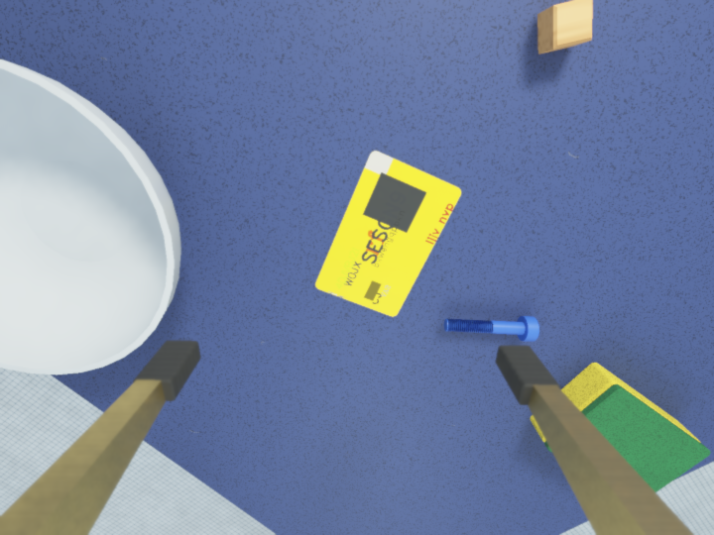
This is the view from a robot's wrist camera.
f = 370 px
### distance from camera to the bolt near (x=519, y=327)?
22.2 cm

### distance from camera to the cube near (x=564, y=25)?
15.8 cm

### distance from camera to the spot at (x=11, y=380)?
114.6 cm

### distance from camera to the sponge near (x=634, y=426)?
23.0 cm

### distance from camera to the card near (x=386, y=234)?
20.9 cm

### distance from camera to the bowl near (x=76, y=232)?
20.2 cm

